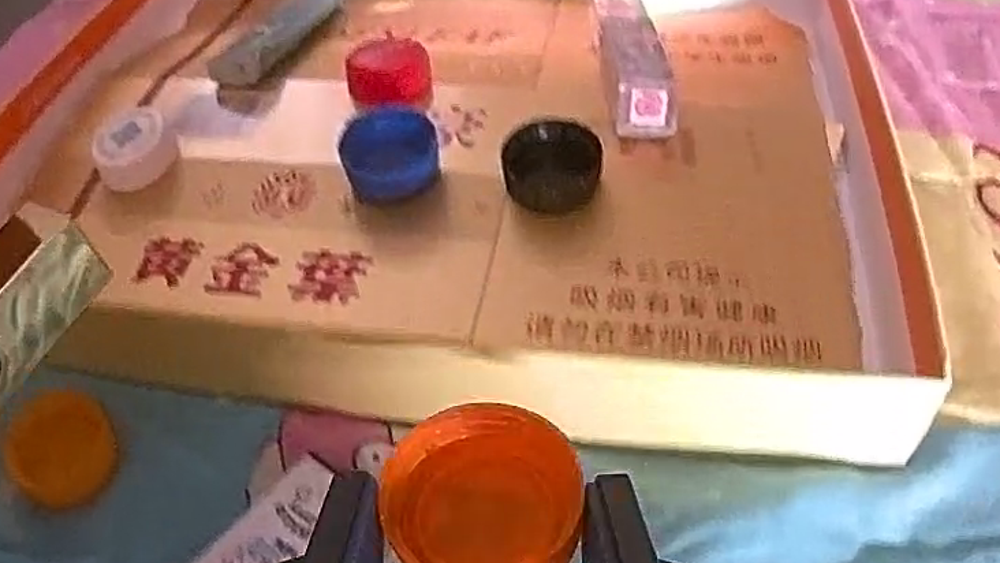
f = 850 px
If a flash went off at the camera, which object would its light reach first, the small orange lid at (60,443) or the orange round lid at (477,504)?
The orange round lid

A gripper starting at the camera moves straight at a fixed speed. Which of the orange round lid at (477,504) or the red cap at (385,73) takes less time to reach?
The orange round lid

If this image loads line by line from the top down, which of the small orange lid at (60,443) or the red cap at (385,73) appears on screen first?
The red cap

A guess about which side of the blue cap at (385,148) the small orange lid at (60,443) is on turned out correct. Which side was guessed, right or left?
Left

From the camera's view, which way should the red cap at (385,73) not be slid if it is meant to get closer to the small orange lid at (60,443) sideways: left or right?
Right

